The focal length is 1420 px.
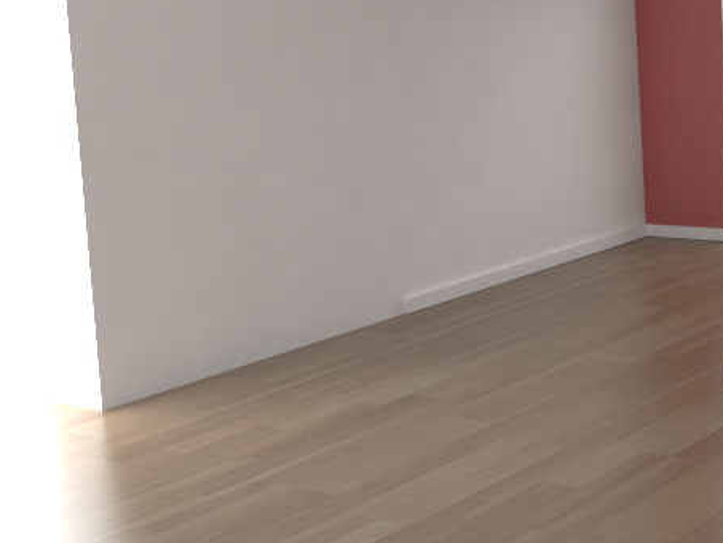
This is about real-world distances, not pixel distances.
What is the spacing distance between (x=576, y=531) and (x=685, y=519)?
0.27 m

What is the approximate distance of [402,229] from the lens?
5854mm

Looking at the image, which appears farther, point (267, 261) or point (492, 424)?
point (267, 261)

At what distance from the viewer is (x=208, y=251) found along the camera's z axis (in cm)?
510

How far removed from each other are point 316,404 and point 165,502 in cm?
89

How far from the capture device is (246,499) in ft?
12.7

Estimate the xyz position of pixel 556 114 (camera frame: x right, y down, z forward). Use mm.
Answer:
(914, -738, 6587)

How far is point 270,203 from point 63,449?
4.20ft

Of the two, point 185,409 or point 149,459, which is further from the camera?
point 185,409

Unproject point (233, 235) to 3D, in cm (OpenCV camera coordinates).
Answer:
(-45, -13, 519)

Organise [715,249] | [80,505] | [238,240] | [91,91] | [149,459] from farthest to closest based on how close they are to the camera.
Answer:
[715,249], [238,240], [91,91], [149,459], [80,505]

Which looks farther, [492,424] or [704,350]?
[704,350]

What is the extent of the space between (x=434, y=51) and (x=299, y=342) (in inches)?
54.2

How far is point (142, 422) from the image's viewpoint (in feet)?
15.3

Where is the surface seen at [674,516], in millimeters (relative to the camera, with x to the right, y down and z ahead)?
(761, 595, 3451)

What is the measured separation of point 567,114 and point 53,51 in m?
2.79

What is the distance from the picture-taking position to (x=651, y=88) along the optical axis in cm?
705

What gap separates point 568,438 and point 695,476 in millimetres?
493

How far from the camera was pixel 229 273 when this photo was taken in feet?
17.0

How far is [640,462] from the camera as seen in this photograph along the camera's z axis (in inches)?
152

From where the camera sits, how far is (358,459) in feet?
13.5

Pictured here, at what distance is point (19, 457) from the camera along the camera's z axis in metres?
4.41

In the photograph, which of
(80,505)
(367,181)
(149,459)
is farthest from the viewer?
(367,181)
